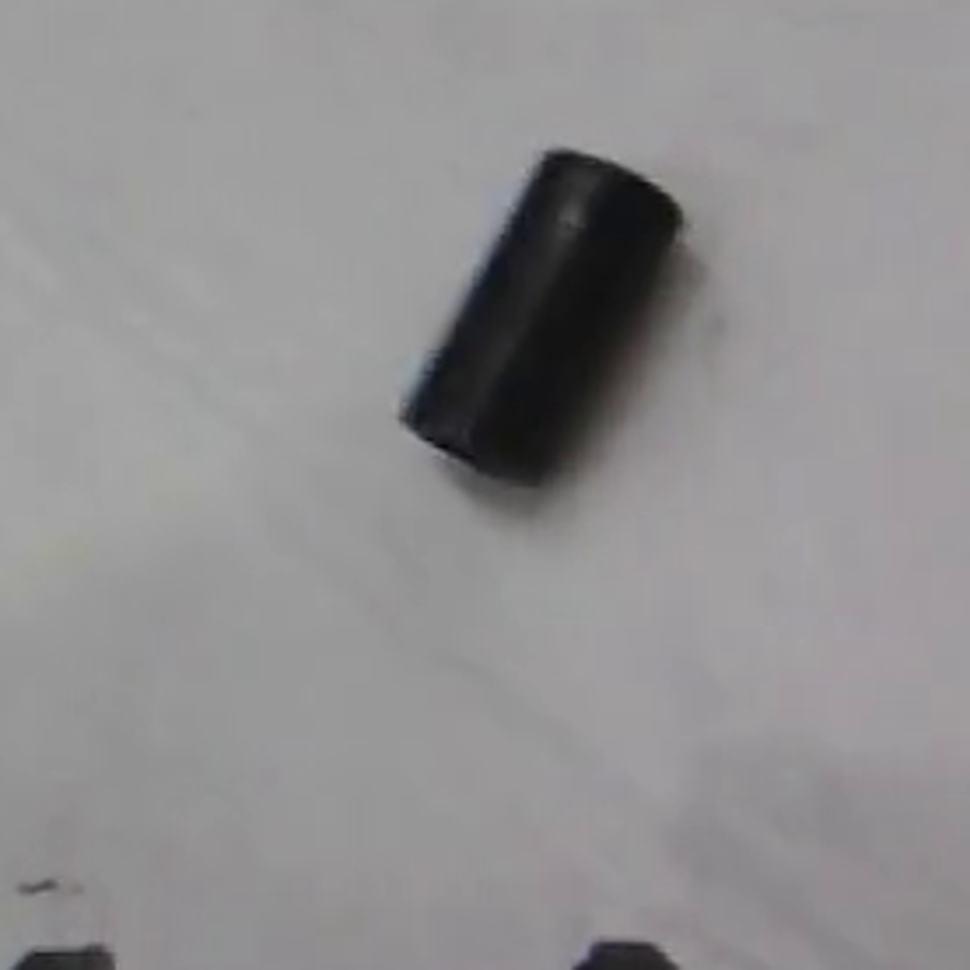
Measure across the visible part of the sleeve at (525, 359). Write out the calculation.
Physical span ≈ 3.5 cm
Edge pixels: (466, 468), (629, 174)
Apparent span = √((629 - 466)² + (468 - 174)²) = 336 px
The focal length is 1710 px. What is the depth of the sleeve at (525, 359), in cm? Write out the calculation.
Distance from the camera = focal length × physical span / apparent span = 1710 × 3.5 / 336 = 17.8 cm
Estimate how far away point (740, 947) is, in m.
0.181
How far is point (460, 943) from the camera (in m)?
0.190
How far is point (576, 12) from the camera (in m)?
0.203
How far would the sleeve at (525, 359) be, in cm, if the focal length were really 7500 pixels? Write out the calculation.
Distance from the camera = focal length × physical span / apparent span = 7500 × 3.5 / 336 = 78.1 cm
